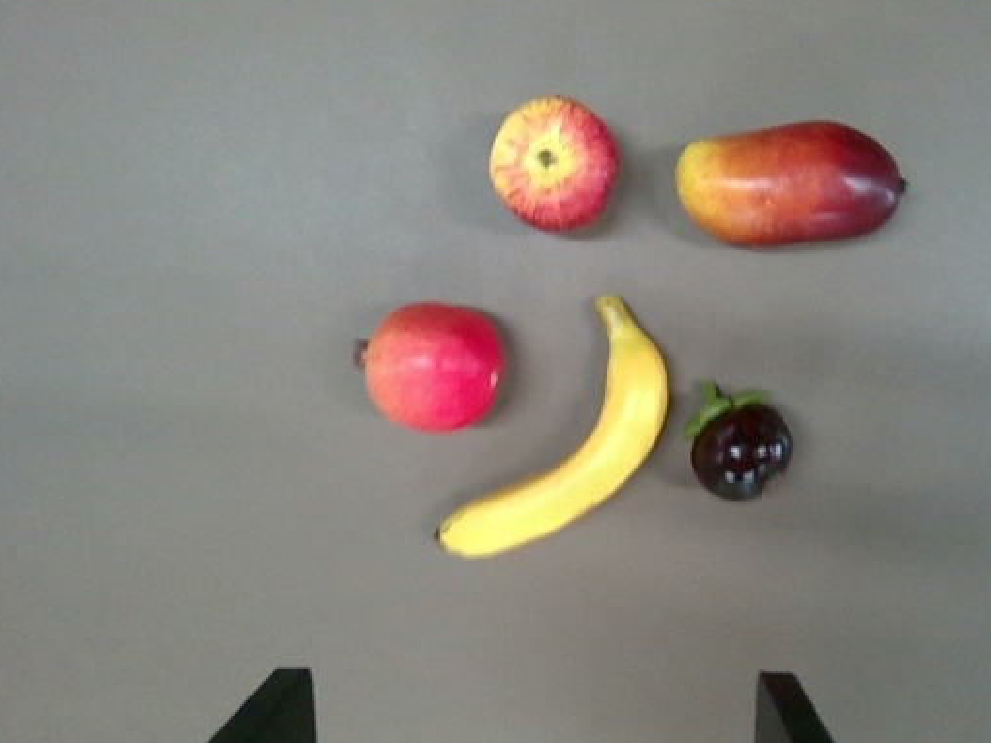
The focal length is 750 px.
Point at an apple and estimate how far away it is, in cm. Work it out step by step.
Position in the image: (551, 154)
Edges: (524, 222), (583, 106)
Apparent size = √((583 - 524)² + (222 - 106)²) = 130 px
Real size ≈ 6.7 cm
Distance from the camera = focal length · real size / apparent size = 750 · 6.7 / 130 = 38.7 cm
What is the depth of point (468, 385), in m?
0.426
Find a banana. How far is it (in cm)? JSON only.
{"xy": [530, 509], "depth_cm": 46.4}
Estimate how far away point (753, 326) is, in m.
0.465
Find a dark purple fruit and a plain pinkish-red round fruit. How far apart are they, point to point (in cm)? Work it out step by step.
Dark purple fruit: at (741, 439), depth ≈ 43.1 cm
Plain pinkish-red round fruit: at (431, 361), depth ≈ 41.5 cm
Difference in the image plane ≈ 18.0 cm
Depth difference = 43.1 - 41.5 = 1.6 cm
Total distance = √(difference in the image plane² + depth difference²) = √(18.0² + 1.6²) = 18.1 cm
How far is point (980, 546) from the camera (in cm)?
48.4
